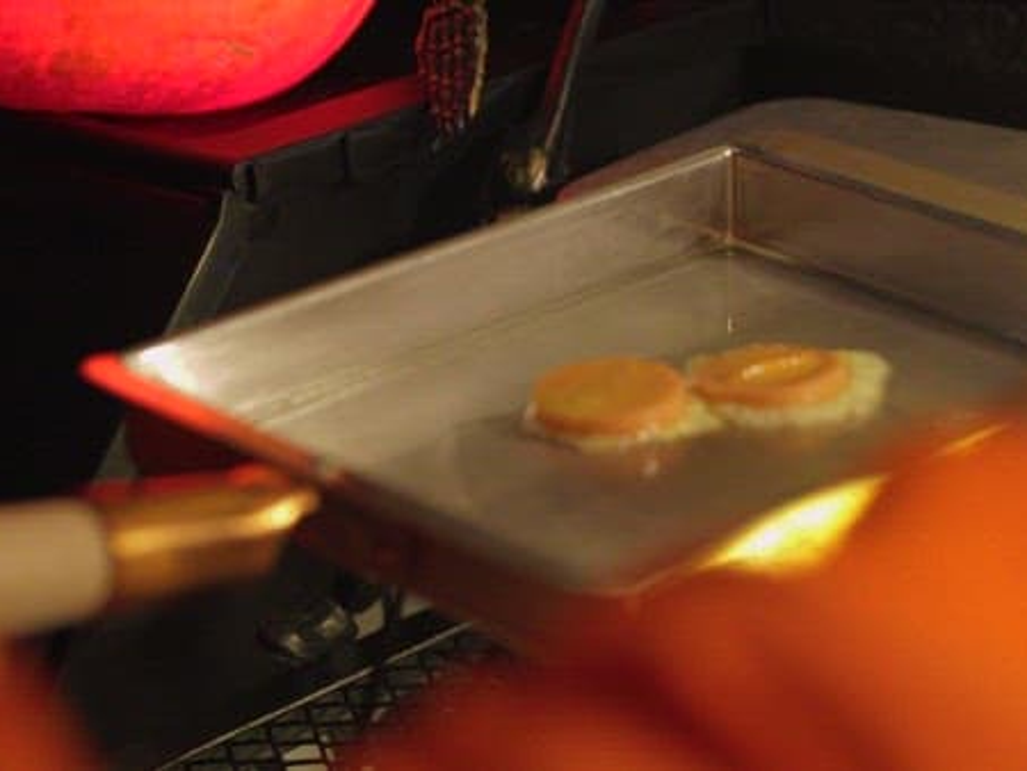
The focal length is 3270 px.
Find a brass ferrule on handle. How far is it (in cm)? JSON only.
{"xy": [199, 532], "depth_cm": 81.1}
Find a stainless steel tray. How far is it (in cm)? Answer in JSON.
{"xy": [665, 293], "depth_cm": 112.7}
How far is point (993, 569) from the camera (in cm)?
74.3
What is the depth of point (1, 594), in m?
0.778
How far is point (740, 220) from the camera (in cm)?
115.0
